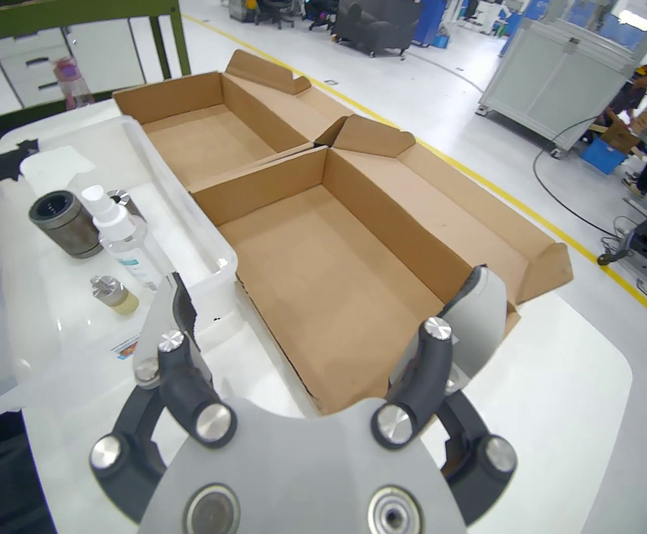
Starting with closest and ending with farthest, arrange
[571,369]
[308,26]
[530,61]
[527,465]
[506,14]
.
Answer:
[527,465]
[571,369]
[530,61]
[308,26]
[506,14]

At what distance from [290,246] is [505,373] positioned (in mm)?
318

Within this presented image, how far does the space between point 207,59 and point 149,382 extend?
3149 millimetres

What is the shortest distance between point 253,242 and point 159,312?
0.815 ft

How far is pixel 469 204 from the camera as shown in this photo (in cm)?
44.1

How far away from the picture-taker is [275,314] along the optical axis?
0.931 ft

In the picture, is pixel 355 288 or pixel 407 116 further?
pixel 407 116

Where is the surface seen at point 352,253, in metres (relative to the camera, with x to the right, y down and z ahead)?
(0.049, -0.004, 0.348)

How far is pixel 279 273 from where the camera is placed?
315 millimetres

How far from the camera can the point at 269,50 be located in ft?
8.827

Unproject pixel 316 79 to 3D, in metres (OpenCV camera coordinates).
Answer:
(-0.010, -1.732, 2.310)

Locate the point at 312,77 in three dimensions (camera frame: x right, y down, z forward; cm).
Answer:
(-5.4, -176.3, 232.3)

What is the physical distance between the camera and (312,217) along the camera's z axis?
1.241 feet

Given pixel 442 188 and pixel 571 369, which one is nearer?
pixel 571 369

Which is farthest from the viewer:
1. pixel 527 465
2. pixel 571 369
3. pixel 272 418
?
pixel 571 369

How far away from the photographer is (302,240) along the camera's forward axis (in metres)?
0.350

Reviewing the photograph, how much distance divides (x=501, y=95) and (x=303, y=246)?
306.2cm

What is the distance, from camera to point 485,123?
2275 millimetres

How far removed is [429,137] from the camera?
1.896 meters

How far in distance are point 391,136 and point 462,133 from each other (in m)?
2.135

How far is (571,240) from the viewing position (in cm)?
138.8

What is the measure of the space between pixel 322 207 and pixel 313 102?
391mm
